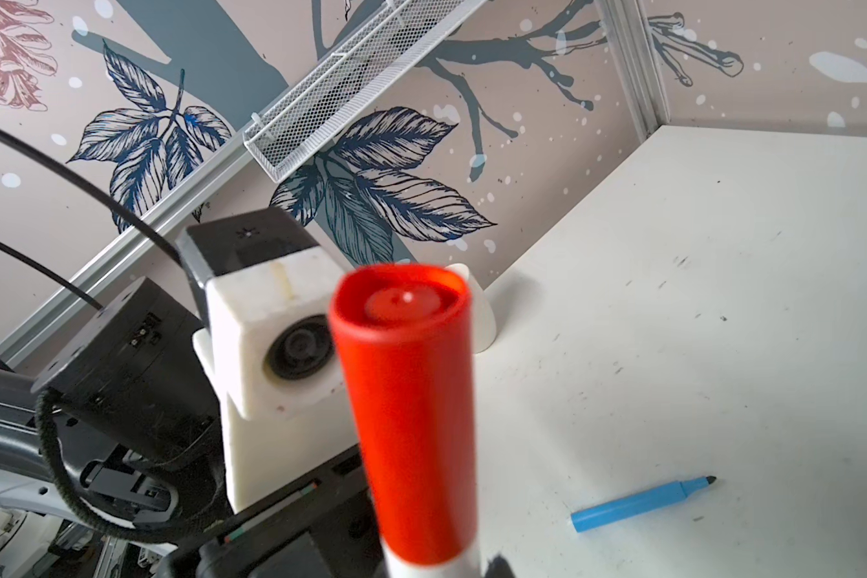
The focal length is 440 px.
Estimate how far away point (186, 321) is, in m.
0.181
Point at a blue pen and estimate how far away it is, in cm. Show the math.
Pixel: (639, 503)
Endpoints: (572, 524), (716, 479)
Span in pixels = sqrt((716 - 572)^2 + (524 - 479)^2) = 151 px
Real span ≈ 11.9 cm
Depth = focal length * real span / span in pixels = 440 * 11.9 / 151 = 34.7 cm
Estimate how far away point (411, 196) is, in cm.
67.5
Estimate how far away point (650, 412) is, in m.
0.420
